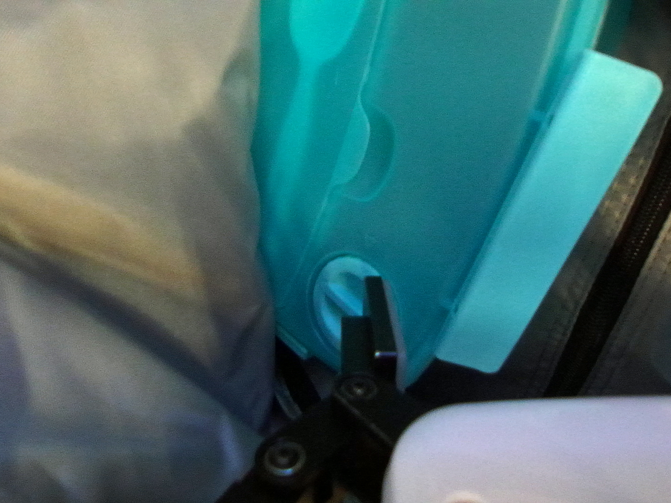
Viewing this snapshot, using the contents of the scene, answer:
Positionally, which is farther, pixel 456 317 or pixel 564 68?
pixel 456 317

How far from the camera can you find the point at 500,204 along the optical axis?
0.15 meters

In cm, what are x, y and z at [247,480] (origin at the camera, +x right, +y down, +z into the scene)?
(-1.7, 4.5, 9.5)

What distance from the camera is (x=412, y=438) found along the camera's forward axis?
7.8 cm

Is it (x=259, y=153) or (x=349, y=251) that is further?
(x=259, y=153)

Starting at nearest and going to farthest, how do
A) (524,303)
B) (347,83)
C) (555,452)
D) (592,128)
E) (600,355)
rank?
(555,452)
(592,128)
(524,303)
(347,83)
(600,355)

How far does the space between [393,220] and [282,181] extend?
5.8 cm

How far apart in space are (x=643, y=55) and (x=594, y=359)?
12.1 centimetres

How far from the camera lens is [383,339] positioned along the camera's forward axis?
0.12 metres

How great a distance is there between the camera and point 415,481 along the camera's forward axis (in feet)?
0.23

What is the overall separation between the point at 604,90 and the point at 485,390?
0.15 meters

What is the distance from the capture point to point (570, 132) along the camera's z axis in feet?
0.46

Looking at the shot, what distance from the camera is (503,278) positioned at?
159 mm

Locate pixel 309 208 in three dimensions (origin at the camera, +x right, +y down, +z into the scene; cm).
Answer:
(-1.1, -1.7, 20.3)

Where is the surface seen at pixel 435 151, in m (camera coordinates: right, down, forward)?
(0.033, -0.033, 0.164)

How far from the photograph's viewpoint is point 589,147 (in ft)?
0.46

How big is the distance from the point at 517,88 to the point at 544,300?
0.349 feet

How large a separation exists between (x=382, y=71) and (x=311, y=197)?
0.06 metres

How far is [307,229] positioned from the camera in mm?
205

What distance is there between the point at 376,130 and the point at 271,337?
0.10 meters

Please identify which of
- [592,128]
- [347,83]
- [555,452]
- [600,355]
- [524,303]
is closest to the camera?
[555,452]

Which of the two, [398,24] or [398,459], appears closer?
[398,459]

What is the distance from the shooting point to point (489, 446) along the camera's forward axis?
0.07m
